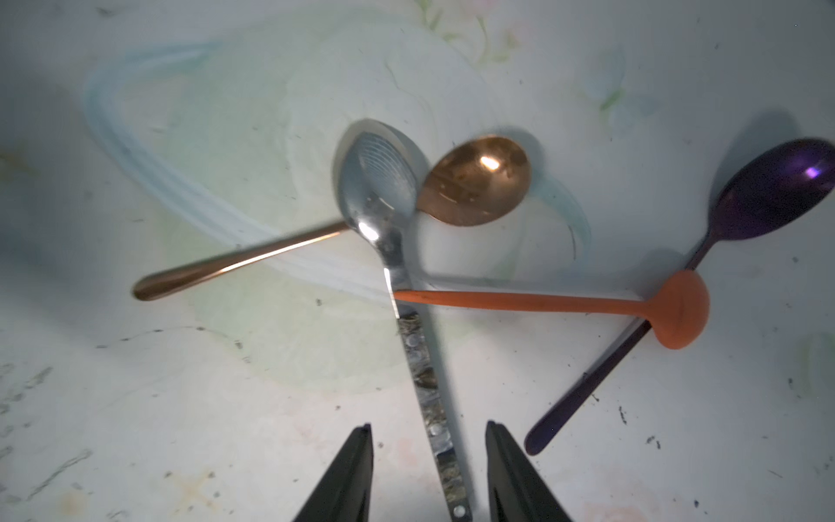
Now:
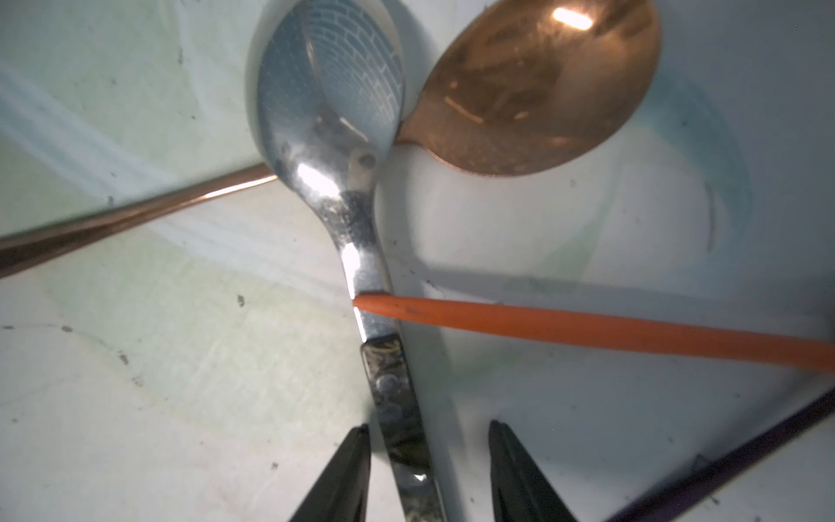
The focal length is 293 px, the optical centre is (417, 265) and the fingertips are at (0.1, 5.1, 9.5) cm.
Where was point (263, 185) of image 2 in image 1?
[336, 235]
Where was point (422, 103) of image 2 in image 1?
[424, 191]
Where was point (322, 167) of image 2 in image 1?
[376, 226]
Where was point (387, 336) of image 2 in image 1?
[411, 313]
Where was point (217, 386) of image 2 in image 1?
[301, 357]
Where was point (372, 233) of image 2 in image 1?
[401, 257]
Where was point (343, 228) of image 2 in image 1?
[386, 254]
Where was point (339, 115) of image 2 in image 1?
[379, 197]
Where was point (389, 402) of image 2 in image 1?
[413, 350]
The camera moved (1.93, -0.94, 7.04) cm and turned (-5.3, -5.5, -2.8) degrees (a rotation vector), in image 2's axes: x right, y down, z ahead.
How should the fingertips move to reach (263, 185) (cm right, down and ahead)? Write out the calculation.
In image 1: (336, 235)
Lens distortion: small
With the camera's turn undone = (336, 235) rotated by (5.3, 5.5, 2.8) degrees = (367, 205)
Shift in x = 367 − 263 = 104 px
Pixels from centre = 367 − 417 = -50 px
Depth = (focal length × move right − pixels from centre × move ahead) / shift = (293 × 1.93 − (-50) × 7.04) / 104 = (565.49 − (-352)) / 104 = 917.49 / 104 = 8.8 cm
Right of the camera = (x − centre x) × depth / focal length = (263 − 417) × 8.8 / 293 = -4.6 cm
Down from the camera = (y − centre y) × depth / focal length = (185 − 265) × 8.8 / 293 = -2.4 cm
From the fingertips = (right, down, depth) − fingertips = (-4.6, -2.4, 8.8) − (0.1, 5.1, 9.5) = (-4.7, -7.5, -0.7) cm
Between the fingers? no
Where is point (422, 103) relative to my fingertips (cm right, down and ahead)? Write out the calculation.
In image 1: (424, 191)
Lens distortion: small
With the camera's turn undone = (424, 191) rotated by (5.3, 5.5, 2.8) degrees = (457, 162)
Shift in y = 162 − 103 = 59 px
Pixels from centre = 162 − 265 = -103 px
Depth = (focal length × move down − pixels from centre × move ahead) / shift = (293 × (-0.94) − (-103) × 7.04) / 59 = (-275.42 − (-725.12)) / 59 = 449.7 / 59 = 7.6 cm
Right of the camera ≈ 0.1 cm
Down from the camera ≈ -3.9 cm
From the fingertips = (right, down, depth) − fingertips = (0.1, -3.9, 7.6) − (0.1, 5.1, 9.5) = (0.0, -9.0, -1.9) cm
Between the fingers? no
